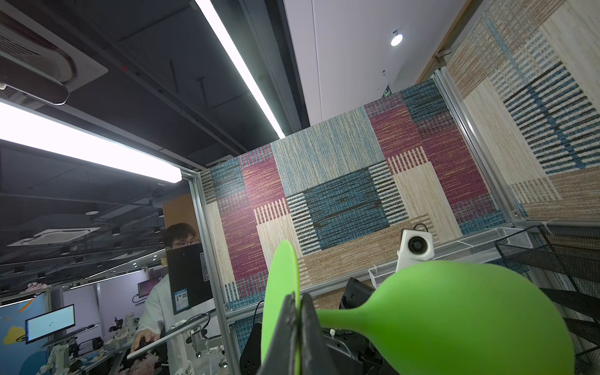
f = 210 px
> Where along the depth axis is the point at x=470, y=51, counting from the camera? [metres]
Around 0.638 metres.
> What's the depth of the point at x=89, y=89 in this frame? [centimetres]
Close to 213.8 centimetres.
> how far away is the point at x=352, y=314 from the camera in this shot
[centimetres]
Approximately 11.0 centimetres.
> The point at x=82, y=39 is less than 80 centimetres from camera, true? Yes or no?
No.
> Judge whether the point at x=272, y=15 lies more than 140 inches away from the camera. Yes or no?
No.
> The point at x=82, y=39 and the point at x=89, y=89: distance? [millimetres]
Looks like 907 millimetres.
